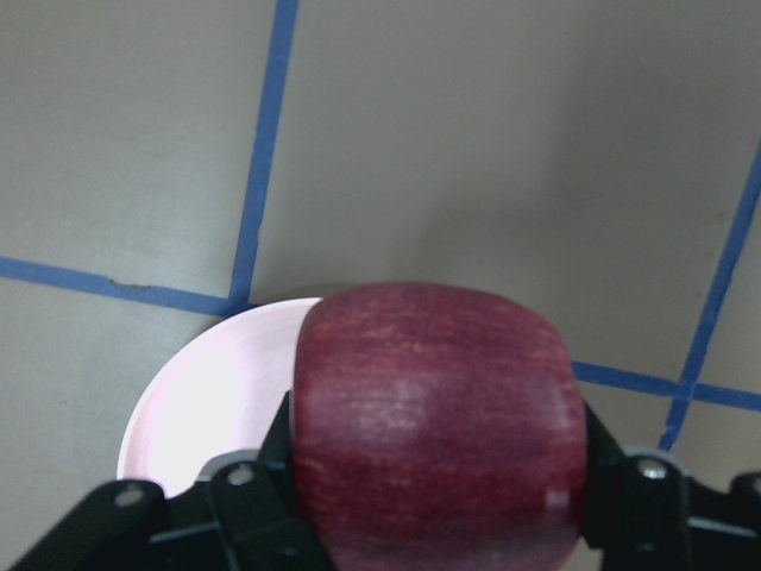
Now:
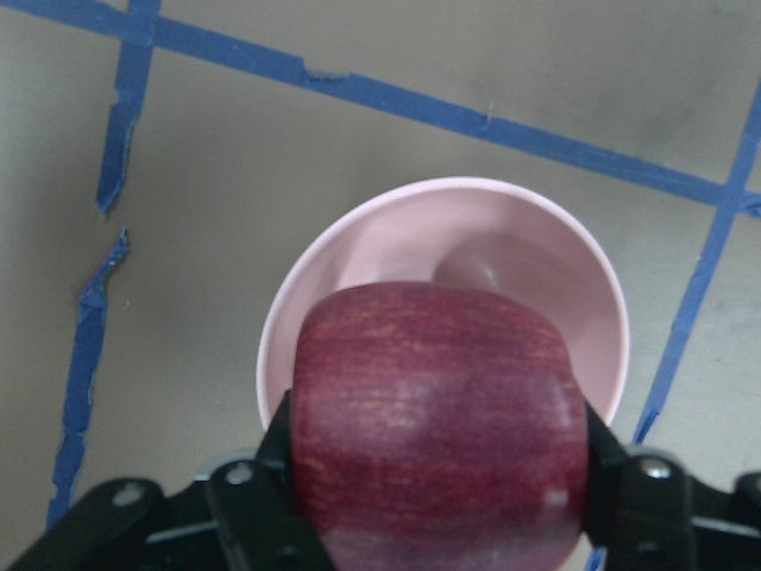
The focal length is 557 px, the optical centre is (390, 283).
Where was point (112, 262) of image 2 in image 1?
hidden
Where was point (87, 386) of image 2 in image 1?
hidden
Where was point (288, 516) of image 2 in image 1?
on the gripper
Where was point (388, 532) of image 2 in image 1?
moved
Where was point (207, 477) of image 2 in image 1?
on the gripper
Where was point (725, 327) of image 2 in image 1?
out of view
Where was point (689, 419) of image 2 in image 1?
out of view
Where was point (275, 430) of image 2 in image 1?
on the gripper
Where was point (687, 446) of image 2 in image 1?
out of view
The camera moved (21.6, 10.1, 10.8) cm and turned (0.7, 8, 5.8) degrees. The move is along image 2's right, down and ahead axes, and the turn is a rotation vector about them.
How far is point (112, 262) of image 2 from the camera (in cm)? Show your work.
Match in image 1: hidden, so can't triangulate
Depth ≈ 21.7 cm
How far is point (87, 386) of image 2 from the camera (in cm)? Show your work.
Match in image 1: hidden, so can't triangulate
Depth ≈ 22.4 cm
